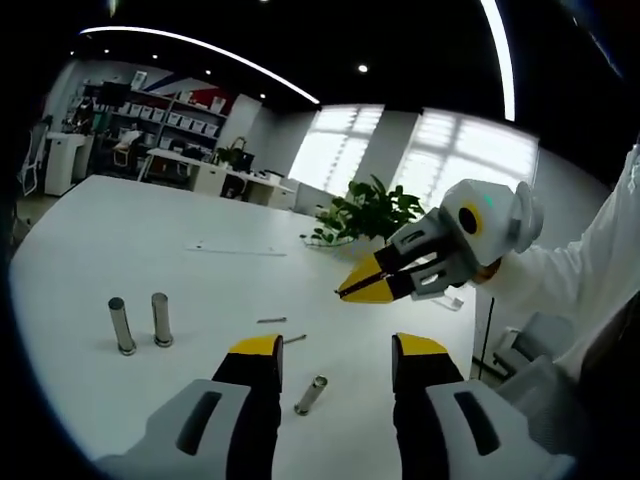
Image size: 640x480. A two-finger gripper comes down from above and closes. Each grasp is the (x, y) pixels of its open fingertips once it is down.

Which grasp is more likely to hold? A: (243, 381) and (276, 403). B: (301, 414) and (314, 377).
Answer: B

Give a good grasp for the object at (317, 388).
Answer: [[282, 390], [337, 399]]

